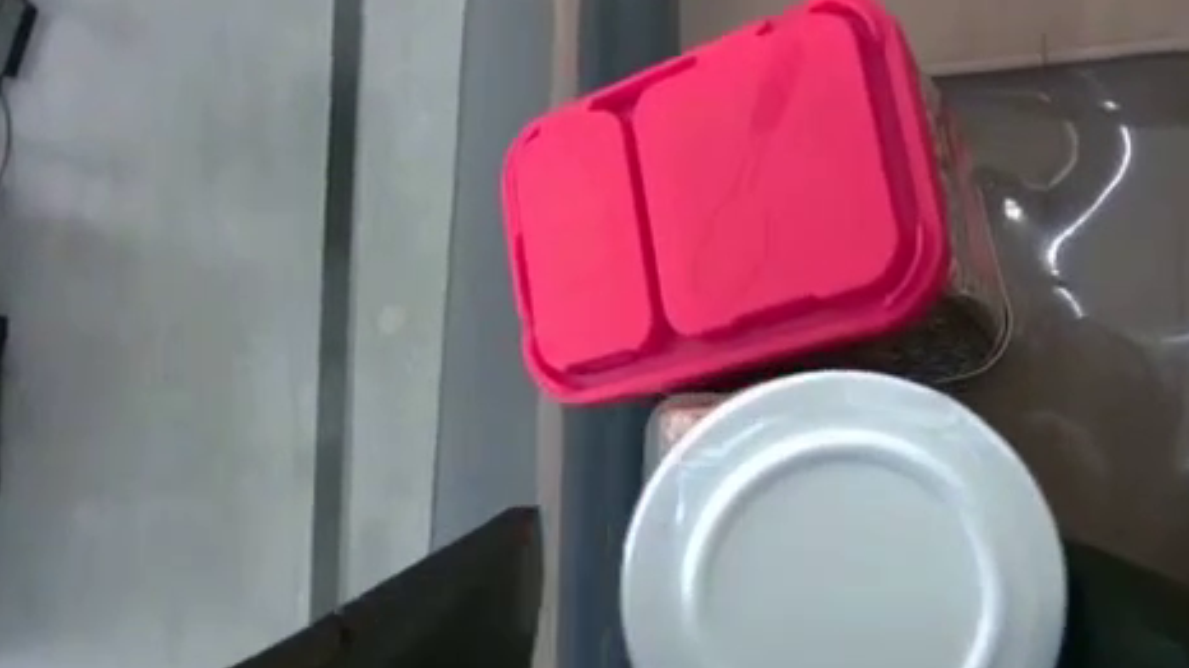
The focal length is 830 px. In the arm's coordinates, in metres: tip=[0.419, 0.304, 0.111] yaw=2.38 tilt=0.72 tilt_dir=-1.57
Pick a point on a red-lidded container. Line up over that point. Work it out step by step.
Red-lidded container: at (720, 189)
Going straight down, the gripper lands at: (765, 544)
Gap right in the picture ≈ -0.002 m
Gap up in the picture ≈ 0.047 m
Picture right, in the arm's axes = (cos(yaw), sin(yaw)) = (cos(2.38), sin(2.38)) = (-0.724, 0.690)
Picture up, in the arm's axes = (-sin(yaw), cos(yaw)) = (-0.690, -0.724)
Move = gap right × picture right + gap up × picture up = -0.002 × (-0.724, 0.690) + 0.047 × (-0.690, -0.724) = (-0.031, -0.035) m
New position = tip + move = (0.419, 0.304) + (-0.031, -0.035) = (0.388, 0.269) m
Length of the move = √((-0.031)² + (-0.035)²) = 0.047 m
Lined up before moving (within 0.02 m)? 0.047 ≥ 0.02, so no
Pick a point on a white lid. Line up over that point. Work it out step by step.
White lid: at (848, 595)
Going straight down, the gripper lands at: (765, 544)
Gap right in the picture ≈ 0.020 m
Gap up in the picture ≈ -0.004 m
Picture right, in the arm's axes = (cos(yaw), sin(yaw)) = (cos(2.38), sin(2.38)) = (-0.724, 0.690)
Picture up, in the arm's axes = (-sin(yaw), cos(yaw)) = (-0.690, -0.724)
Move = gap right × picture right + gap up × picture up = 0.020 × (-0.724, 0.690) + (-0.004) × (-0.690, -0.724) = (-0.012, 0.017) m
New position = tip + move = (0.419, 0.304) + (-0.012, 0.017) = (0.407, 0.321) m
Length of the move = √((-0.012)² + 0.017²) = 0.021 m
Lined up before moving (within 0.02 m)? 0.021 ≥ 0.02, so no
